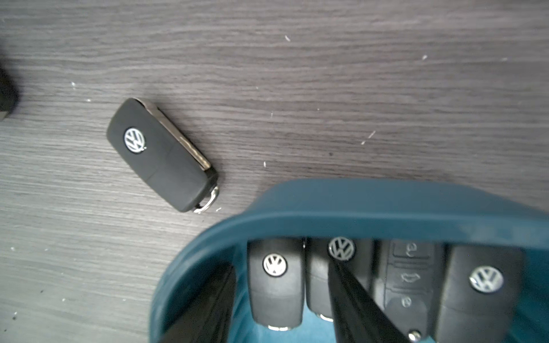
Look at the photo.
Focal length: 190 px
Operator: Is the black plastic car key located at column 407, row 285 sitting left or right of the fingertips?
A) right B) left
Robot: A)
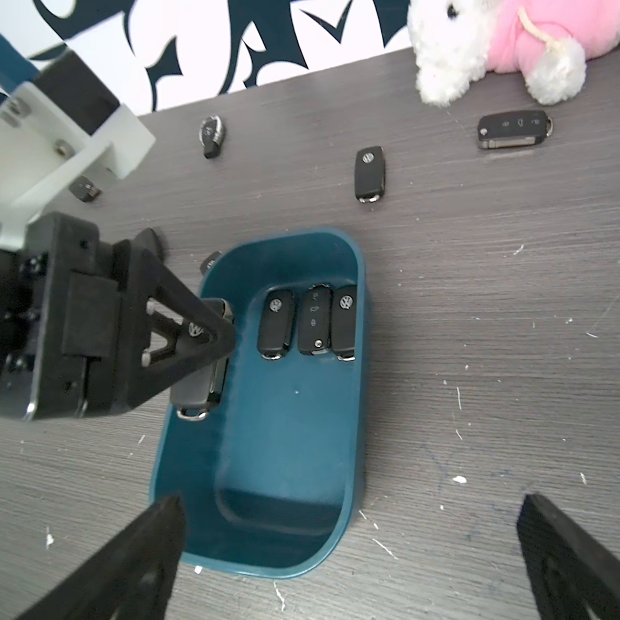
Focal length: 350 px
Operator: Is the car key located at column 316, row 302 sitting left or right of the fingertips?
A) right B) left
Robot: B)
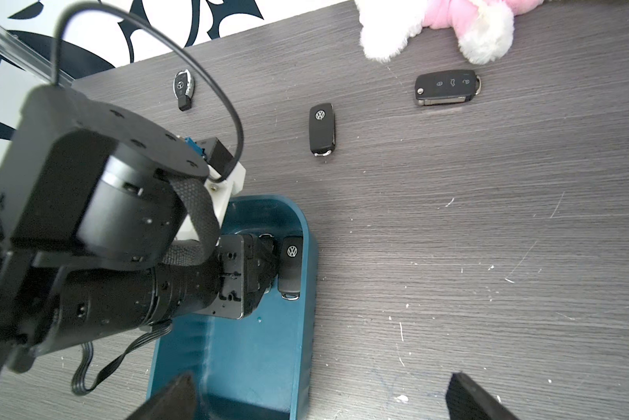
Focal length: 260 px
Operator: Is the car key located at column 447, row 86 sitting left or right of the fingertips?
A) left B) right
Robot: B)
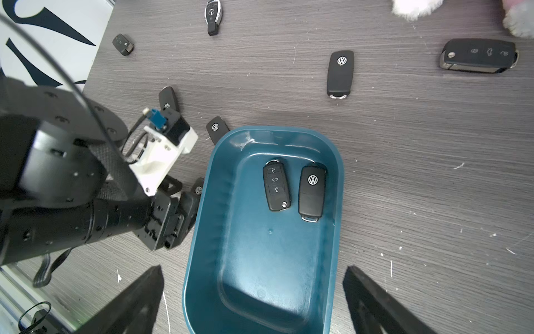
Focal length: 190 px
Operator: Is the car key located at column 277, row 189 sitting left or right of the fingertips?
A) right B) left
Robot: A)
